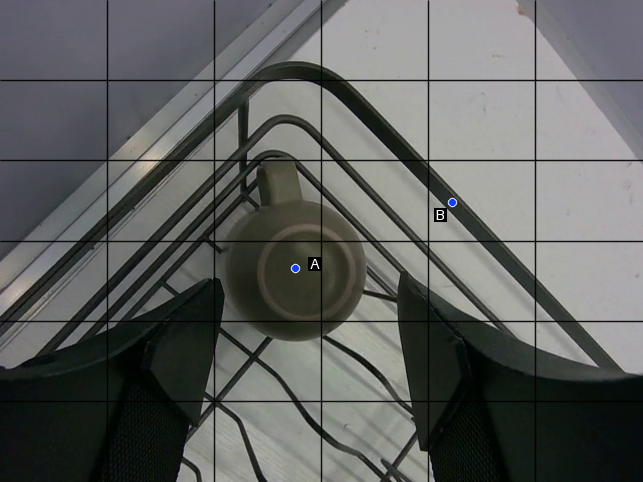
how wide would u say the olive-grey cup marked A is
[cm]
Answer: 5.7
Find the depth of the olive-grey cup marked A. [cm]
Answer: 15.4
